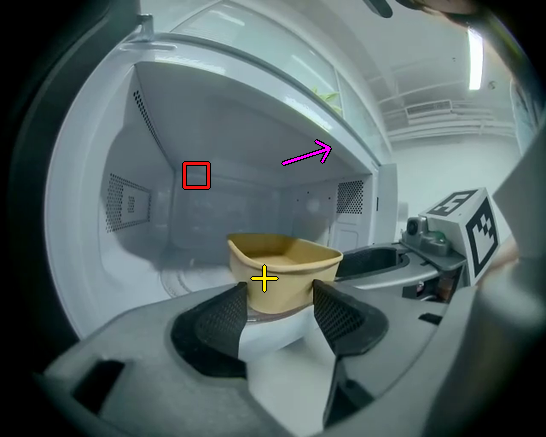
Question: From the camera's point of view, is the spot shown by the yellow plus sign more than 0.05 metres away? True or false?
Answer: true

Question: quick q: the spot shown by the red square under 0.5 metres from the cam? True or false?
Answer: true

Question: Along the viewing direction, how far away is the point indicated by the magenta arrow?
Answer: 0.13 metres

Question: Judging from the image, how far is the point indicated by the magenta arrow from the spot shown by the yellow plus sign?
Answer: 0.15 metres

